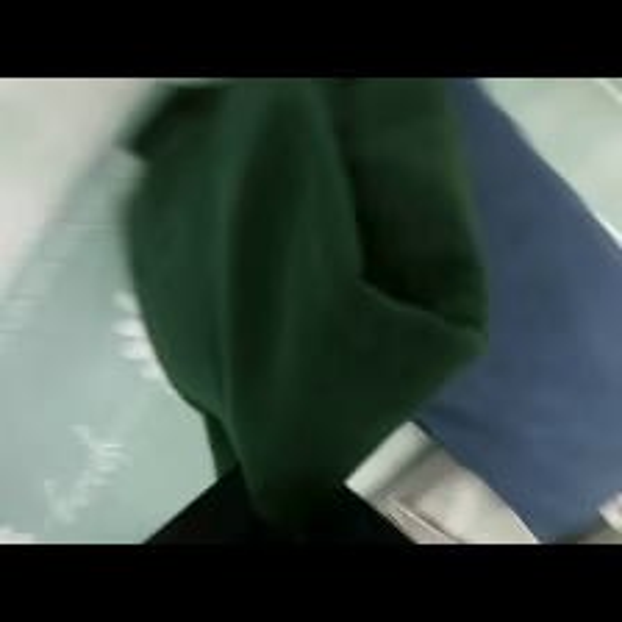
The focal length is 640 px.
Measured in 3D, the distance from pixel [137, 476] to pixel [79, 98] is 29.6 centimeters.
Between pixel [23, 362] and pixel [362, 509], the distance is 41.7 centimeters.
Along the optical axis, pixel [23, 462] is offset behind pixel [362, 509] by 39.4 centimeters.
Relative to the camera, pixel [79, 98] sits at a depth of 41.5 centimeters.
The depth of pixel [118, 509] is 55.0 centimeters.
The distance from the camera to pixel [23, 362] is 50.4 centimeters.
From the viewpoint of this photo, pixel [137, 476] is 53.5 centimeters away.
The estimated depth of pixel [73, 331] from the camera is 48.6 centimeters.
